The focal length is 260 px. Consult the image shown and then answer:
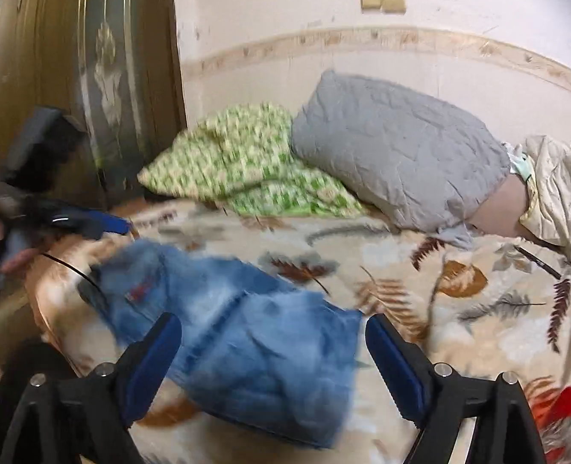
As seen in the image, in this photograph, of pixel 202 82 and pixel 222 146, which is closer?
pixel 222 146

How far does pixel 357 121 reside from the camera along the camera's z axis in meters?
0.625

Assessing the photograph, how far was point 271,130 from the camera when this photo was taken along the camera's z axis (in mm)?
743

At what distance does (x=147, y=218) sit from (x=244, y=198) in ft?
0.944

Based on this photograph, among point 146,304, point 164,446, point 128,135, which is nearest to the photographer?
point 164,446

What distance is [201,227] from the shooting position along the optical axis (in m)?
0.600

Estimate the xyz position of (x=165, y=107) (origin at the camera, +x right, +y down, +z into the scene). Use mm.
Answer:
(-601, -644, 1128)

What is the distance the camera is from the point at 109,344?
0.291 metres

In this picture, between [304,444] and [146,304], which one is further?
[146,304]

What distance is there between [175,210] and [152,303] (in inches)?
16.97

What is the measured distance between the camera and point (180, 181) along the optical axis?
0.720 meters

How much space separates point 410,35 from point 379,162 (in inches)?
23.44

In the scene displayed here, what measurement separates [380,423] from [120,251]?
46.1 centimetres

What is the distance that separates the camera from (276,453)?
0.183 meters

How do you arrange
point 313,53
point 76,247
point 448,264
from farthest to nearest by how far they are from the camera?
point 313,53 → point 76,247 → point 448,264

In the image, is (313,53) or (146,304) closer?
(146,304)

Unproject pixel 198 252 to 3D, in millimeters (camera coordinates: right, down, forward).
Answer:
(-174, 41, 505)

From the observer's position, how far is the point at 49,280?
1.355 ft

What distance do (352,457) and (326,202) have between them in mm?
557

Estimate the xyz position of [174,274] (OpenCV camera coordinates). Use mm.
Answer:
(-172, 65, 376)

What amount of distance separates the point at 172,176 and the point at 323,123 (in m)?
0.466

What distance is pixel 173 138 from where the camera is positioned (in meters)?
1.205

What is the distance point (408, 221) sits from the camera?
0.519 m
